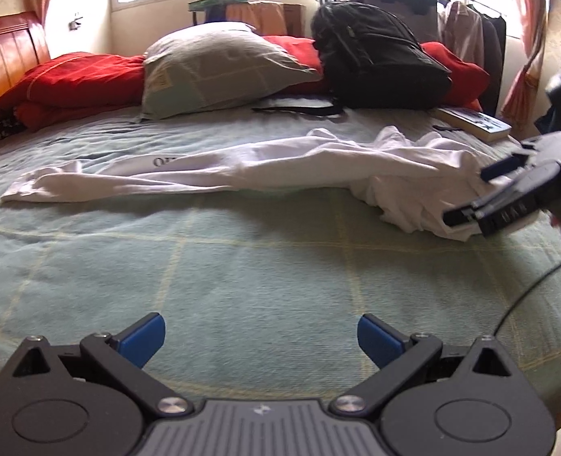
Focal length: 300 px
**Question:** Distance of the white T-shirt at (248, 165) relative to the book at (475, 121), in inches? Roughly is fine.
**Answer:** 29

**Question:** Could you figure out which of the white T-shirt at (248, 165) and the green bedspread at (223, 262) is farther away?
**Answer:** white T-shirt

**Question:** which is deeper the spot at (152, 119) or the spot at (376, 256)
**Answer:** spot at (152, 119)

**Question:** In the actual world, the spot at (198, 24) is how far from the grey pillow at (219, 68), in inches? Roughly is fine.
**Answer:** 58

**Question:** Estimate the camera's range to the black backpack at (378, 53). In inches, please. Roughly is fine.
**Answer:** 24

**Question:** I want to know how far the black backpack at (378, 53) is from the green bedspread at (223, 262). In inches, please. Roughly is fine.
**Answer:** 25

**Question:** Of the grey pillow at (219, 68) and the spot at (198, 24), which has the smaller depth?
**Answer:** grey pillow at (219, 68)

